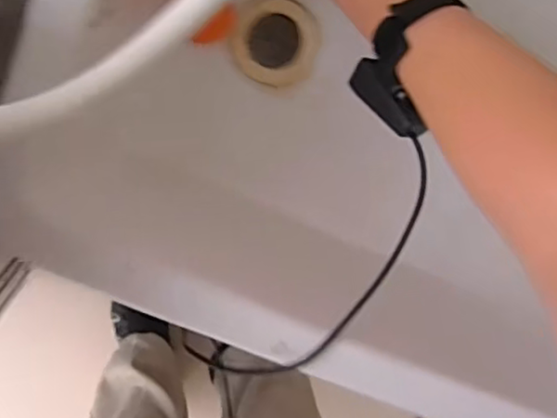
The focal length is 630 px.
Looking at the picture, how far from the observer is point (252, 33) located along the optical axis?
57.2 cm

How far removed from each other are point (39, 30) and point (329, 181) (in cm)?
31.0

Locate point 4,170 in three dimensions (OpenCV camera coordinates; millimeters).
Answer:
(-186, -27, 417)

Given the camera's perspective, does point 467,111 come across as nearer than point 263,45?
Yes

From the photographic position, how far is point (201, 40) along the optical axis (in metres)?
0.564

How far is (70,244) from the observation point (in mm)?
434

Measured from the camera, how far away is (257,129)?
1.957ft

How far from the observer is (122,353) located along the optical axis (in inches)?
45.82

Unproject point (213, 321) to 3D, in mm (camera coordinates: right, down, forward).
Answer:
(-48, 78, 462)

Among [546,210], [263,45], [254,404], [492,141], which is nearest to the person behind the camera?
[546,210]

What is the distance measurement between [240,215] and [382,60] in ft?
0.761

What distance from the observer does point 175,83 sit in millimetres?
568

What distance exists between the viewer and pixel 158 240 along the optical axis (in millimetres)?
583

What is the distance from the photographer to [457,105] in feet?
1.246

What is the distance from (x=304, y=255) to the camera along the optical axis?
616 millimetres

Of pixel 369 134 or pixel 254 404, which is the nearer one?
pixel 369 134

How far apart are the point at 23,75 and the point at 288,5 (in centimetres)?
26.5

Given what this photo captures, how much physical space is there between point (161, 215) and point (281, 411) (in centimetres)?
60.8

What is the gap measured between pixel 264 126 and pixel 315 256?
13.5cm

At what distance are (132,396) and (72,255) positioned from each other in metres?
0.741

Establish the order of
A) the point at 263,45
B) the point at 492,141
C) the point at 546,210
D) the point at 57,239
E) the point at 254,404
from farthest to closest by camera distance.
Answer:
the point at 254,404 > the point at 263,45 > the point at 57,239 > the point at 492,141 > the point at 546,210

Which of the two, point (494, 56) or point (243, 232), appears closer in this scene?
point (494, 56)

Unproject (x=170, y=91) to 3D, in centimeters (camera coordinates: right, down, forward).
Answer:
(-10.1, -11.0, 56.8)
